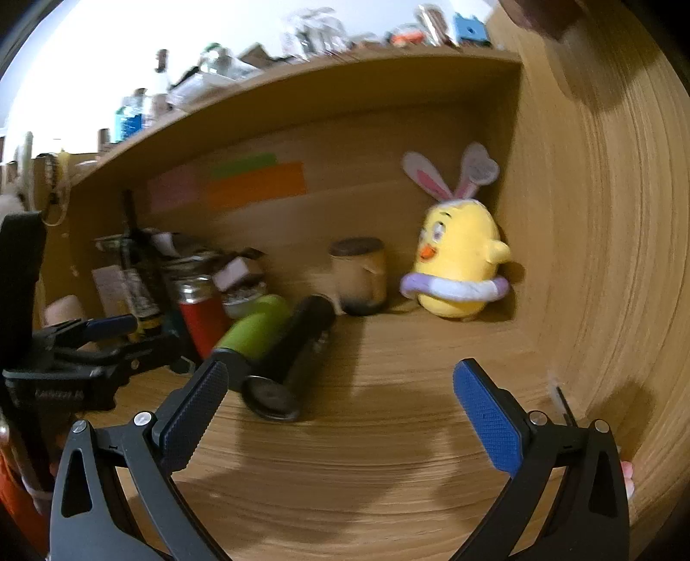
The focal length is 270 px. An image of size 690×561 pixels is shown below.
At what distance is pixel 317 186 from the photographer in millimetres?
459

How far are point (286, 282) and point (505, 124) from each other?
1.577 ft

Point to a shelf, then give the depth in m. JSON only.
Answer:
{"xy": [302, 82], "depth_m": 0.232}

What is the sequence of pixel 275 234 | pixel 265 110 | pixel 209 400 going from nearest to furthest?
pixel 209 400
pixel 265 110
pixel 275 234

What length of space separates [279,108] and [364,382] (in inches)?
14.84

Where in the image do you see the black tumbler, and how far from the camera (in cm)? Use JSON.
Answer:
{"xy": [297, 345], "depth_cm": 28.7}

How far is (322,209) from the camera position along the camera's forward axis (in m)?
0.473

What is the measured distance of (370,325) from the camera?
414mm

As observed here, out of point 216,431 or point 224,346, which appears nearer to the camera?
point 216,431

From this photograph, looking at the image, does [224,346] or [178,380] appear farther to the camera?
[178,380]

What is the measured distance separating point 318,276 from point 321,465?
375mm

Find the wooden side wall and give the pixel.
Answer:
(604, 259)

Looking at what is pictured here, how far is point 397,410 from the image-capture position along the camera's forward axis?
9.44 inches

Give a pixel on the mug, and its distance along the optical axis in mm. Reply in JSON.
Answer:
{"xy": [360, 274], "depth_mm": 408}

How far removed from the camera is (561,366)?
20.9 cm

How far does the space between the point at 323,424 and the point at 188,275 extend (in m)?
0.350

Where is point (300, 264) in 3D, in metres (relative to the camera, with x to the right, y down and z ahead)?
(-0.077, -0.045, 0.516)

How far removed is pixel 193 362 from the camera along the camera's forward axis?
1.081 ft

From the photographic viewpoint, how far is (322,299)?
15.58 inches

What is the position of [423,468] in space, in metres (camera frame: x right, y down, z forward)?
(0.067, 0.146, 0.171)

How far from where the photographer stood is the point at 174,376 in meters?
0.328
